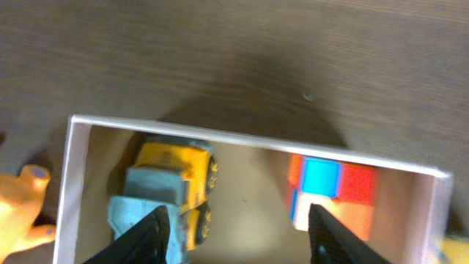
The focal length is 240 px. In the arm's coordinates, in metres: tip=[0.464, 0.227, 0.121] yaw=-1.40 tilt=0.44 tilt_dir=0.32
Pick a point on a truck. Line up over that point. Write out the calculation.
Truck: at (171, 173)
Spot straight below the gripper: (242, 170)
Error right in the picture: about -0.043 m
Error up in the picture: about 0.007 m
Picture right, in the arm's axes = (cos(yaw), sin(yaw)) = (cos(-1.40), sin(-1.40)) = (0.170, -0.985)
Picture up, in the arm's axes = (-sin(yaw), cos(yaw)) = (0.985, 0.170)
Move = error right * picture right + error up * picture up = -0.043 * (0.170, -0.985) + 0.007 * (0.985, 0.170) = (0.000, 0.044) m
New position = tip + move = (0.464, 0.227) + (0.000, 0.044) = (0.464, 0.271) m
Distance to move = sqrt(0.000^2 + 0.044^2) = 0.044 m
Lined up before moving (within 0.02 m)? 0.044 >= 0.02, so no
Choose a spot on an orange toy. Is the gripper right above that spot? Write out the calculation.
Orange toy: at (22, 189)
Spot straight below the gripper: (242, 170)
Error right in the picture: about -0.184 m
Error up in the picture: about -0.015 m
Picture right, in the arm's axes = (cos(yaw), sin(yaw)) = (cos(-1.40), sin(-1.40)) = (0.170, -0.985)
Picture up, in the arm's axes = (-sin(yaw), cos(yaw)) = (0.985, 0.170)
Move = error right * picture right + error up * picture up = -0.184 * (0.170, -0.985) + (-0.015) * (0.985, 0.170) = (-0.046, 0.179) m
New position = tip + move = (0.464, 0.227) + (-0.046, 0.179) = (0.418, 0.406) m
Distance to move = sqrt((-0.046)^2 + 0.179^2) = 0.185 m
Lined up (within 0.02 m)? 0.185 >= 0.02, so no
